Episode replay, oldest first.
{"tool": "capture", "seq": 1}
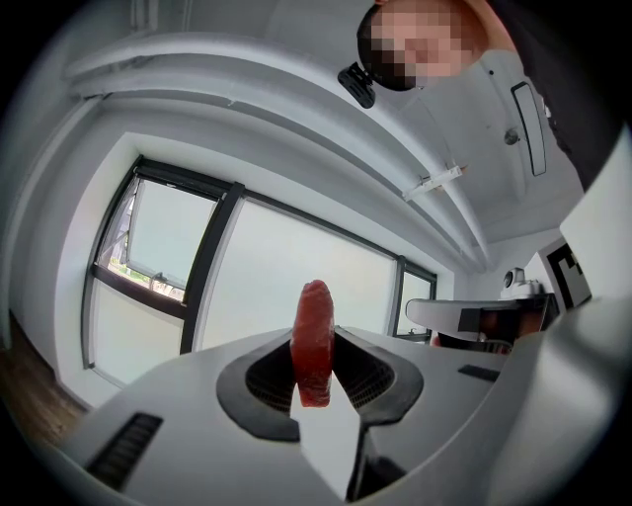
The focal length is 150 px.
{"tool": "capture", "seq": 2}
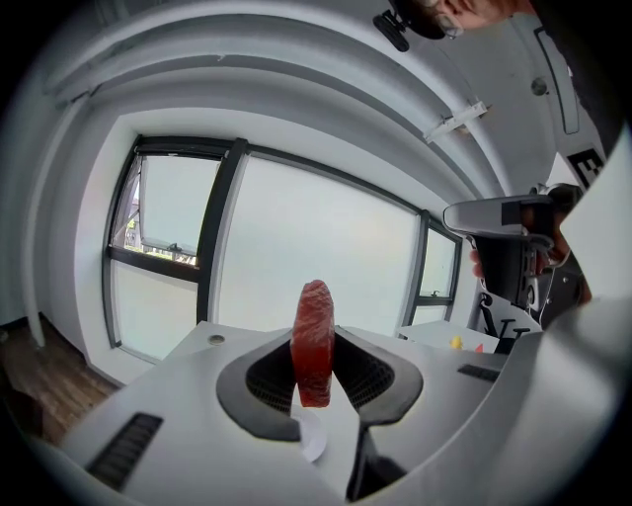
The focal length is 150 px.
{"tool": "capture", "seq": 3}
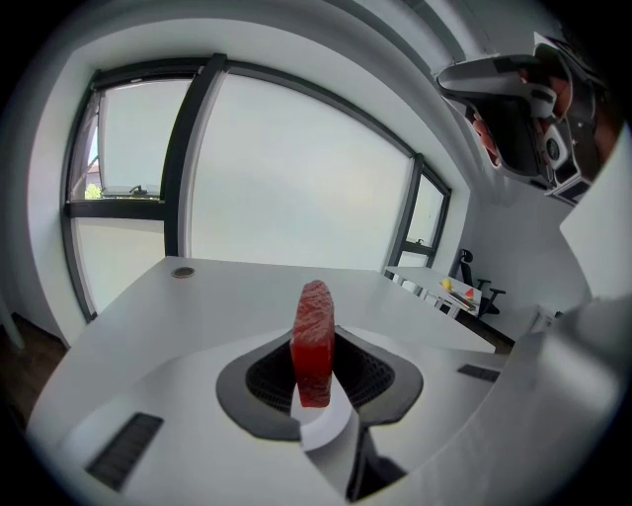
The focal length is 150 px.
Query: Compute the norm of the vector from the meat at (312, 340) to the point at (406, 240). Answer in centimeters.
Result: about 154.6 cm
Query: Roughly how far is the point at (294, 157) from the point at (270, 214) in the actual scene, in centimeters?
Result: about 35.5 cm
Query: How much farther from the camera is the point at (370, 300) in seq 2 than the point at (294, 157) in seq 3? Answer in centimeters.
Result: 40.1 cm
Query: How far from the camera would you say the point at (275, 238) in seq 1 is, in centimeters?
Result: about 101.4 cm
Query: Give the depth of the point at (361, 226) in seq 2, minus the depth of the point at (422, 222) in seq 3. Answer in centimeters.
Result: -27.4 cm
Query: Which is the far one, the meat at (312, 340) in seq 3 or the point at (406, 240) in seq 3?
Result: the point at (406, 240) in seq 3
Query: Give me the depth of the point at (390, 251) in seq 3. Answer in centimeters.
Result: about 131.1 cm
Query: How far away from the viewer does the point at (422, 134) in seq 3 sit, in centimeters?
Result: about 75.1 cm
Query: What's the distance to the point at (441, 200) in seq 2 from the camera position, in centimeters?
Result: about 92.3 cm
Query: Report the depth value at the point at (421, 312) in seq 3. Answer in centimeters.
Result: about 42.8 cm
